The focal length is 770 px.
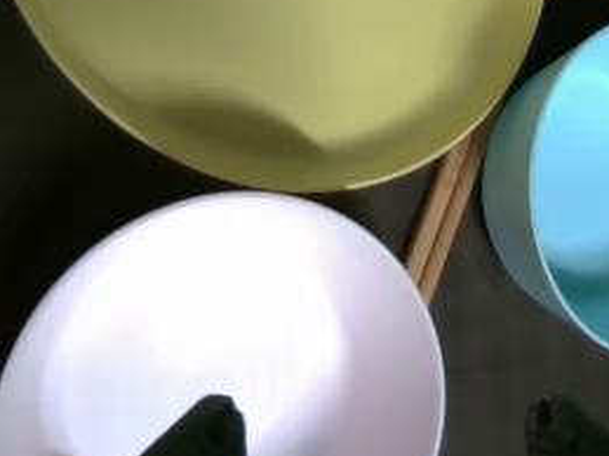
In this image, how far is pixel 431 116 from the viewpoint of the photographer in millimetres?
263

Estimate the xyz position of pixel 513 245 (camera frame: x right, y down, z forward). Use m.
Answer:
(0.073, 0.006, 0.260)

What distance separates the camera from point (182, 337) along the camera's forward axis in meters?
0.245

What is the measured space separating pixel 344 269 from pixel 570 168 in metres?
0.120

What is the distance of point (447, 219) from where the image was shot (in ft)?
0.907

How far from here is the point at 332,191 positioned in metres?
0.242

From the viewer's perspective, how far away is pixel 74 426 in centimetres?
22.0

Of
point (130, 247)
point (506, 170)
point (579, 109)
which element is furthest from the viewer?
point (579, 109)

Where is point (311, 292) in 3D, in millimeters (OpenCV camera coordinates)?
(3, 20, 246)

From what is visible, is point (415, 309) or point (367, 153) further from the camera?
point (367, 153)

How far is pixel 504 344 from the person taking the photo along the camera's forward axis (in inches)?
11.37

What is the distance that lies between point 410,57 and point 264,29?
54 mm

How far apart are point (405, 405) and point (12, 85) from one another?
14.7 centimetres

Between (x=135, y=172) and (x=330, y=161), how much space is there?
0.205ft

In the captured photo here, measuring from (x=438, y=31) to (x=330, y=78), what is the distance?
46 millimetres

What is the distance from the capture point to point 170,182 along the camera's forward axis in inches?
9.52

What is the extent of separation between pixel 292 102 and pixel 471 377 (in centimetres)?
12.2

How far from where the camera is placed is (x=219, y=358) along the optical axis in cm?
25.0

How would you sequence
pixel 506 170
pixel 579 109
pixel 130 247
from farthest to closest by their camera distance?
1. pixel 579 109
2. pixel 506 170
3. pixel 130 247

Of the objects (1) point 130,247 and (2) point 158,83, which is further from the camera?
(2) point 158,83

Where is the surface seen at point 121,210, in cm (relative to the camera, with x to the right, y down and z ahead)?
(-5.5, -0.6, 23.7)

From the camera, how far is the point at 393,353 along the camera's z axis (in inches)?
9.12

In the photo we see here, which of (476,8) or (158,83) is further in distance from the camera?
(476,8)
